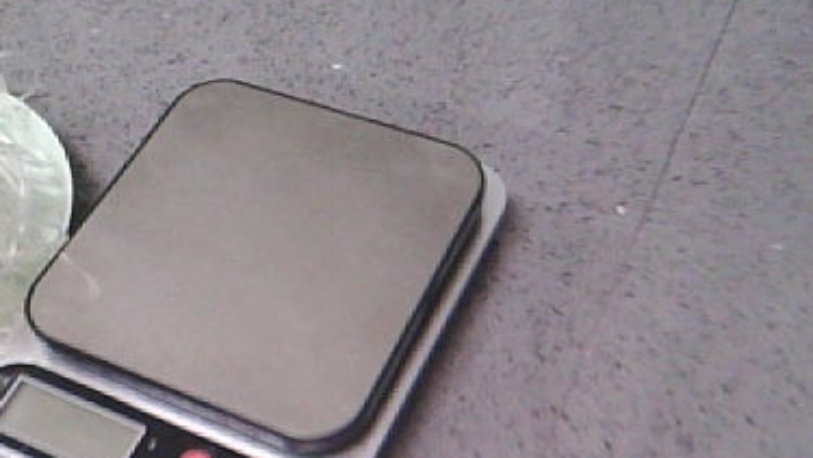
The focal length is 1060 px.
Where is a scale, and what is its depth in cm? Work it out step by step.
Location: (204, 376)
Opposite edges: (69, 245), (398, 416)
Size in pixels = sqrt((398 - 69)^2 + (416 - 245)^2) = 371 px
Physical size ≈ 13.9 cm
Depth = focal length * physical size / size in pixels = 1060 * 13.9 / 371 = 39.7 cm
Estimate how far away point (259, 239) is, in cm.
39.8
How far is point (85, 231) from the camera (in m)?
0.407
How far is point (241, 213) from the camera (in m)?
0.406
